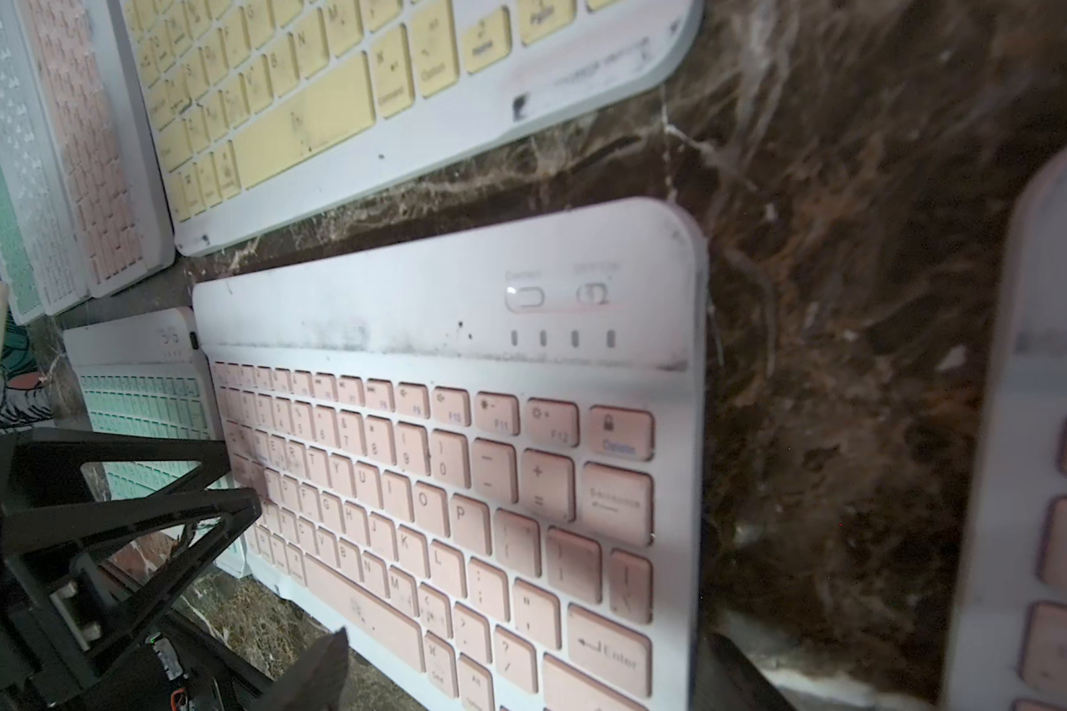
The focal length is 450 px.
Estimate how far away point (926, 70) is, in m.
0.071
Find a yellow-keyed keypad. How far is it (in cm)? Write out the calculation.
Location: (487, 39)
Opposite edges: (463, 54), (509, 28)
Span in the image = √((509 − 463)² + (54 − 28)²) = 53 px
Physical span ≈ 1.3 cm
Distance from the camera = focal length × physical span ÷ span in the image = 450 × 1.3 ÷ 53 = 11.0 cm
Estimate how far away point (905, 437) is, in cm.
8.1
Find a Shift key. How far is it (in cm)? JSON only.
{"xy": [598, 709], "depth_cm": 11.4}
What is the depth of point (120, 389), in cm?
32.5
